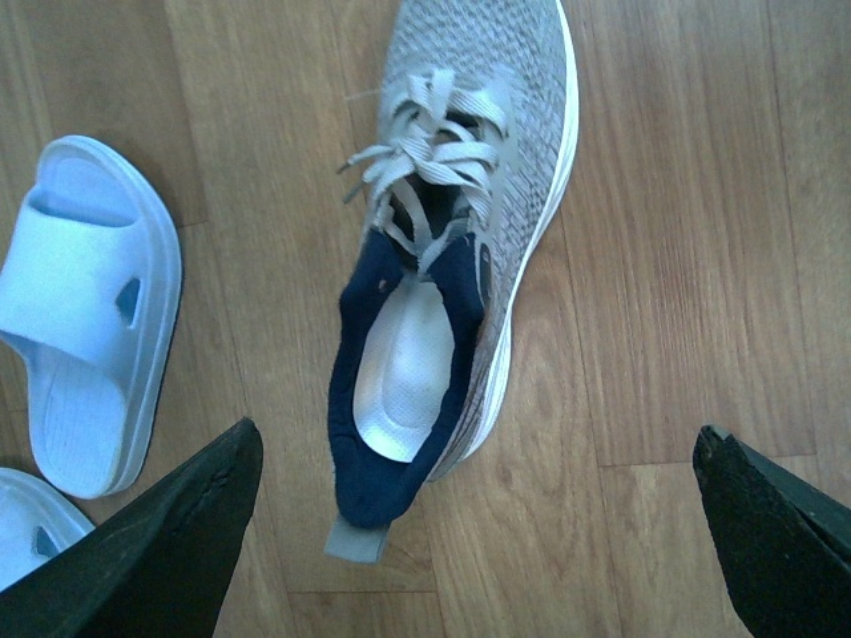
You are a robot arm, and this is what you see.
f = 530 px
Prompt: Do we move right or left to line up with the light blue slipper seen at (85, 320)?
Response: left

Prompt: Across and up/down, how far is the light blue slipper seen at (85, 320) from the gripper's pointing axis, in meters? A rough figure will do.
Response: left by 0.20 metres, then down by 0.08 metres

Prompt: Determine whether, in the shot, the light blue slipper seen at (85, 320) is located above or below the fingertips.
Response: above

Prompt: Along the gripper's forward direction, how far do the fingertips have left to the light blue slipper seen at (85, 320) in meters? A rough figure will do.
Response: 0.19 metres

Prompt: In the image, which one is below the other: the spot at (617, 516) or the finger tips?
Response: the spot at (617, 516)

